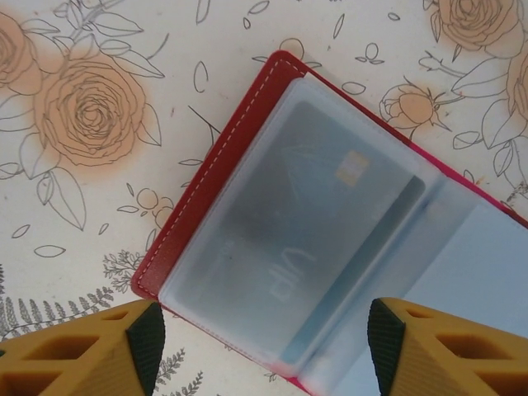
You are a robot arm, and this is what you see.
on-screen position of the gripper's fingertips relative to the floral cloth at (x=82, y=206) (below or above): below
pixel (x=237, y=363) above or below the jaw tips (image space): below
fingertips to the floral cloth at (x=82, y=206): 72 millimeters left; 13 millimeters up; 43 millimeters forward
